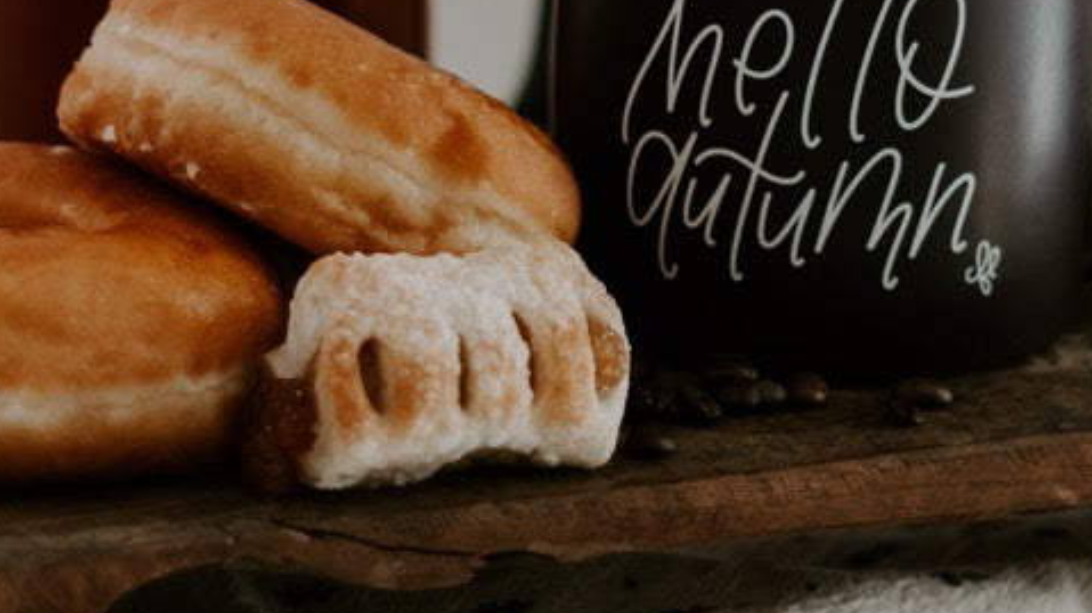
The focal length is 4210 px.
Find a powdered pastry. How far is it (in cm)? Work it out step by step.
Location: (441, 365)
Edges: (249, 409), (621, 327)
Size in pixels = √((621 - 249)² + (409 - 327)²) = 381 px
Real size ≈ 6.3 cm
Distance from the camera = focal length × real size / size in pixels = 4210 × 6.3 / 381 = 69.6 cm
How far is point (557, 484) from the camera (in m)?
0.703
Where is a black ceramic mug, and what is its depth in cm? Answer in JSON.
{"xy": [858, 55], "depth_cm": 72.9}
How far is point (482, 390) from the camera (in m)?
0.689
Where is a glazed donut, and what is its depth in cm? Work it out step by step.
Location: (304, 121)
Edges: (87, 44), (575, 210)
Size in pixels = √((575 - 87)² + (210 - 44)²) = 515 px
Real size ≈ 8.8 cm
Distance from the camera = focal length × real size / size in pixels = 4210 × 8.8 / 515 = 71.9 cm
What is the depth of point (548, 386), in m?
0.695
